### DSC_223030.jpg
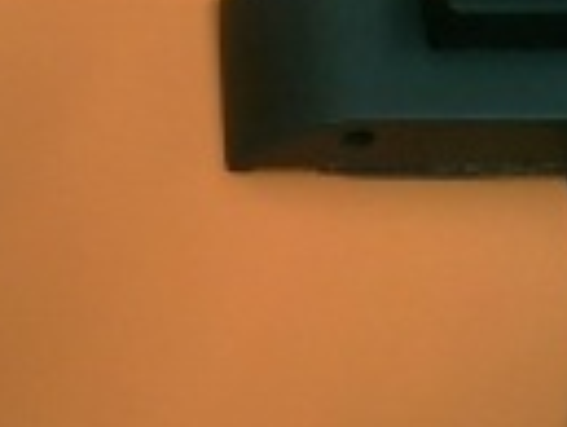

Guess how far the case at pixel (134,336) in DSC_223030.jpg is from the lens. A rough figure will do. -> 8cm
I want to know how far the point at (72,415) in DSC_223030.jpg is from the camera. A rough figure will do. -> 8cm
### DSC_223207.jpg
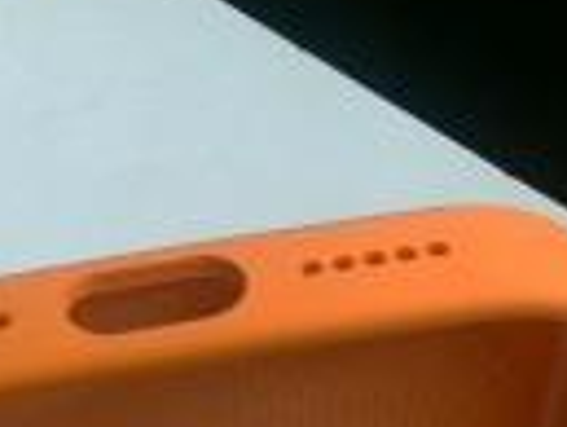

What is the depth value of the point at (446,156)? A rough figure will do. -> 49cm
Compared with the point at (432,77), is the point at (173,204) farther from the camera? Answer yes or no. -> no
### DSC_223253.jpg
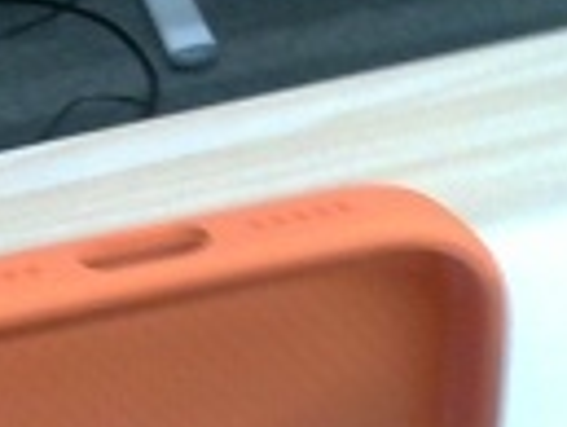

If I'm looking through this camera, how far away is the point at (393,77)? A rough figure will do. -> 38cm
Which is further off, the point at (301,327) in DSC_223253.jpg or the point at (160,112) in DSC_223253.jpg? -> the point at (160,112) in DSC_223253.jpg
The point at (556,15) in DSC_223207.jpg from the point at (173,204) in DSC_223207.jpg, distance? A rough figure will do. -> 51cm
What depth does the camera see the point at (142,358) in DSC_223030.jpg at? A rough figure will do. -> 8cm
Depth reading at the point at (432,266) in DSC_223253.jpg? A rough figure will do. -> 11cm
